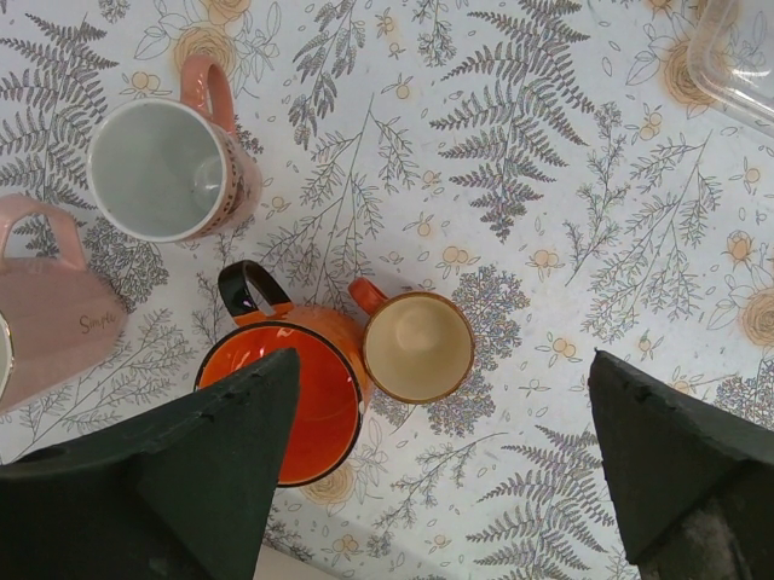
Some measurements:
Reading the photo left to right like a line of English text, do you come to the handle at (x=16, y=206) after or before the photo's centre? Before
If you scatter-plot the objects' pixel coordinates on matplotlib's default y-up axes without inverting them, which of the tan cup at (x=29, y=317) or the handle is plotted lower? The handle
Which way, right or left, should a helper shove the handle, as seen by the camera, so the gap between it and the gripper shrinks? Right
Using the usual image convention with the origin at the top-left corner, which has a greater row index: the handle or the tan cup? The tan cup
